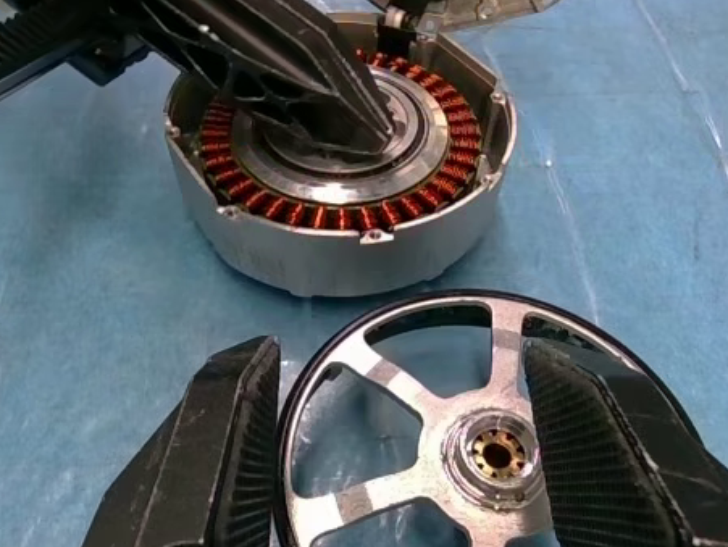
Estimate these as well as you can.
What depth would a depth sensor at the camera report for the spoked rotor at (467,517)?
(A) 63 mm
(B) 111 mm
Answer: B
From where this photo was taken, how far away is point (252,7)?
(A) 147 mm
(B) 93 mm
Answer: A
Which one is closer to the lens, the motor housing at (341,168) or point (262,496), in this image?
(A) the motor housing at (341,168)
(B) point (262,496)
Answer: B
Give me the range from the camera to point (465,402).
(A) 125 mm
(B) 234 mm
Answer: A
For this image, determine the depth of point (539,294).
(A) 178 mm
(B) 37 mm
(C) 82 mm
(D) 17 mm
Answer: A
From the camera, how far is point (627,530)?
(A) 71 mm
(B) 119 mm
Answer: A
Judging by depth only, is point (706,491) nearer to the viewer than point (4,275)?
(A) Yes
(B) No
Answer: A
